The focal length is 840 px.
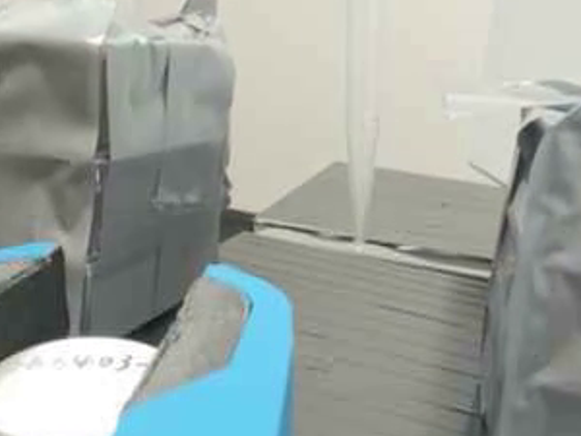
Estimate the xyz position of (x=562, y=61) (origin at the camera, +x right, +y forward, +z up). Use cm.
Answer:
(13.6, 41.2, 7.9)

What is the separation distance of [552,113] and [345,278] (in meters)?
0.21

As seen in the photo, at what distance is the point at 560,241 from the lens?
0.23 m

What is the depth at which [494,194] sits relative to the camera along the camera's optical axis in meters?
0.69

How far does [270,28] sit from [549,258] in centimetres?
94.2

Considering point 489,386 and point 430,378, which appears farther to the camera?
point 430,378

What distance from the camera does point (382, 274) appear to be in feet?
1.46

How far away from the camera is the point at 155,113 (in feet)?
1.05

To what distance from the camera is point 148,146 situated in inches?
12.52

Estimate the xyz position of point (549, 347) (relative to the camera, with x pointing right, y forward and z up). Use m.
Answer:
(0.075, 0.239, -0.038)

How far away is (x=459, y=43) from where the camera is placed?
41.19 inches

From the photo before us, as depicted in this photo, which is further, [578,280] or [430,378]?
[430,378]

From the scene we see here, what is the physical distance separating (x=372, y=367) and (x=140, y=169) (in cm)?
11.7

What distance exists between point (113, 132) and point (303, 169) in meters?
0.86

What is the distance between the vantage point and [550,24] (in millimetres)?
435

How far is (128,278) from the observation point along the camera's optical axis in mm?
326

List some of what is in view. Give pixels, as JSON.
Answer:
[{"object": "white cap", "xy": [45, 423]}]

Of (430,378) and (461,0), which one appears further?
(461,0)
